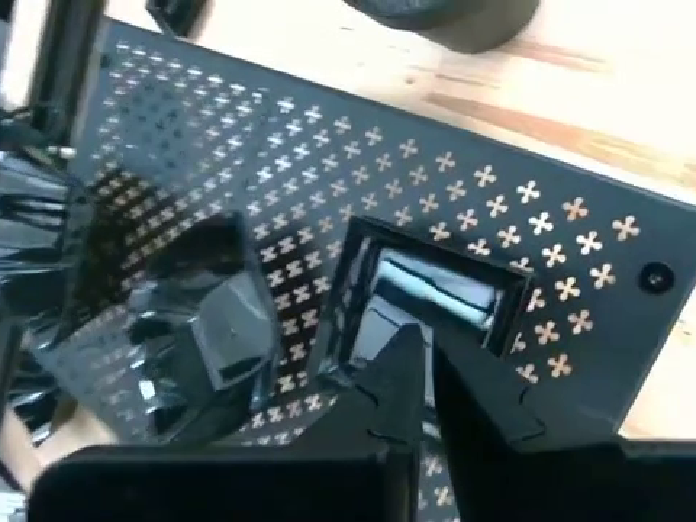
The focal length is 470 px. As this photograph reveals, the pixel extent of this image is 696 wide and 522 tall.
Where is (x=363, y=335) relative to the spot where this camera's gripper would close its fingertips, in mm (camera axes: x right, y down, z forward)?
(-14, 7, 53)

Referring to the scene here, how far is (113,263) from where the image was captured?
0.894ft

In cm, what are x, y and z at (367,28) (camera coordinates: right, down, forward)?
(1.5, -16.9, 34.0)

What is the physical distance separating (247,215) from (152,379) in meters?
0.08

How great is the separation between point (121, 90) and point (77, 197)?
0.06 meters

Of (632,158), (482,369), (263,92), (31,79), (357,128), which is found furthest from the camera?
(31,79)

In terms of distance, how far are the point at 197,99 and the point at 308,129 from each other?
71 mm

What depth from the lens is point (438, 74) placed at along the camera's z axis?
31.1cm

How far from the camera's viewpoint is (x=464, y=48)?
287mm

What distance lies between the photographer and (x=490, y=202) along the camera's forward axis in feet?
0.52

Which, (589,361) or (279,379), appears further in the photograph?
(279,379)

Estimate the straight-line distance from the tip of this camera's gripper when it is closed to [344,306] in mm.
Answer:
59

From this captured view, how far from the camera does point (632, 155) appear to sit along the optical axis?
0.25m

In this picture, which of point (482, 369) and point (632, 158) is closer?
point (482, 369)

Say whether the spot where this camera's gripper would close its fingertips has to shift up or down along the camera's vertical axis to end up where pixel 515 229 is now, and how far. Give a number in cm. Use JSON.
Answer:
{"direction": "up", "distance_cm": 2.9}

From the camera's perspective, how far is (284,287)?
0.21m

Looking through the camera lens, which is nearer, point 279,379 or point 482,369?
point 482,369

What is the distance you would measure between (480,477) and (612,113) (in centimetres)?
25.4

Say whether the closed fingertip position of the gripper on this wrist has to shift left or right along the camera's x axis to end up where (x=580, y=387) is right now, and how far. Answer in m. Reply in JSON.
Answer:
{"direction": "right", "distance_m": 0.054}

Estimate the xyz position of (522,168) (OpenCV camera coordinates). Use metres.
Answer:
(0.058, -0.031, 0.151)

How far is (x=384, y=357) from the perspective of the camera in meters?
0.09

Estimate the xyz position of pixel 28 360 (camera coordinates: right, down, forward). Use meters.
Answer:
(-0.356, 0.111, 0.552)

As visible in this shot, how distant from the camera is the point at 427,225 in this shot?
0.562 feet

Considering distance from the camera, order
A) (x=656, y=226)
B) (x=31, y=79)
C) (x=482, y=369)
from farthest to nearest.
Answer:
(x=31, y=79)
(x=656, y=226)
(x=482, y=369)

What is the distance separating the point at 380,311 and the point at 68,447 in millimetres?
546

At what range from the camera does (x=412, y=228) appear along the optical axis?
17.4 cm
